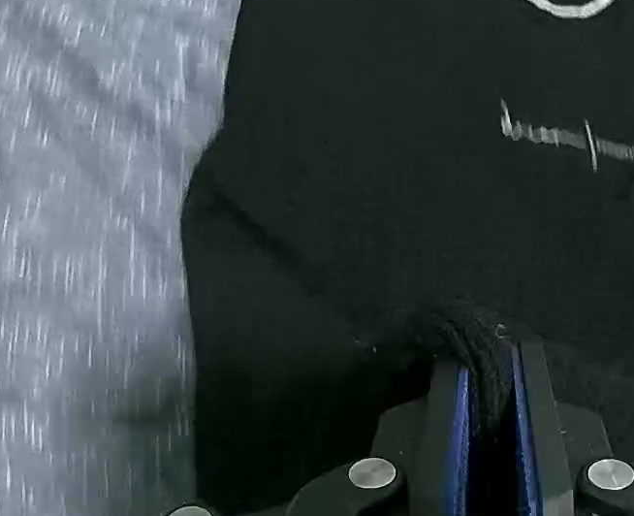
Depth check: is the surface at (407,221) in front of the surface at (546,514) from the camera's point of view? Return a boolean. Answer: false
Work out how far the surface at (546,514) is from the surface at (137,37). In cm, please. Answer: 27.2 centimeters
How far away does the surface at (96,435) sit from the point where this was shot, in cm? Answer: 23.1 centimeters
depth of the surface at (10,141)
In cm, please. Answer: 23.9 centimeters
